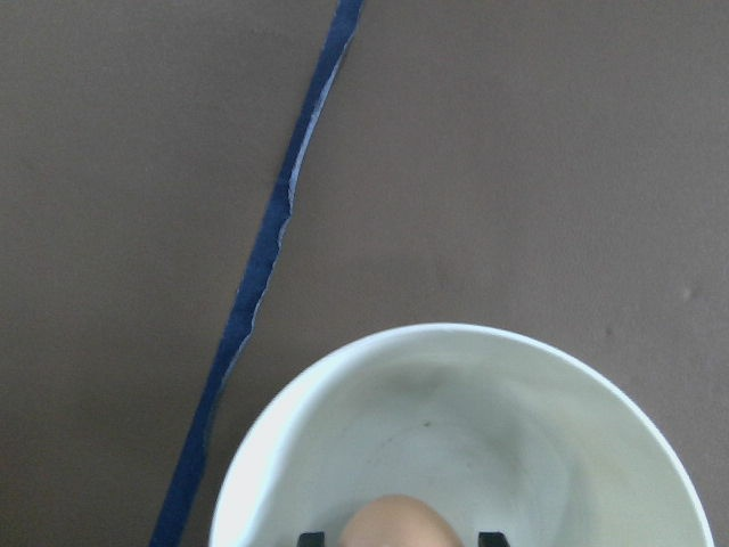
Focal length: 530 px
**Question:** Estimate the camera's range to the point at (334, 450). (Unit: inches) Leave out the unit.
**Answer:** 6.9

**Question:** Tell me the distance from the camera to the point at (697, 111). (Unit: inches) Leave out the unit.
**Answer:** 7.2

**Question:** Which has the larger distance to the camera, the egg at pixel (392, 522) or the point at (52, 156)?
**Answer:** point at (52, 156)

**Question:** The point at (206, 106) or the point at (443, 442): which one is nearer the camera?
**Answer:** point at (443, 442)

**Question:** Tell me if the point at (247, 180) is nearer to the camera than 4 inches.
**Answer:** Nope

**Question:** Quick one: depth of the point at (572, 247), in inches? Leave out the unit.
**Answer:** 7.1

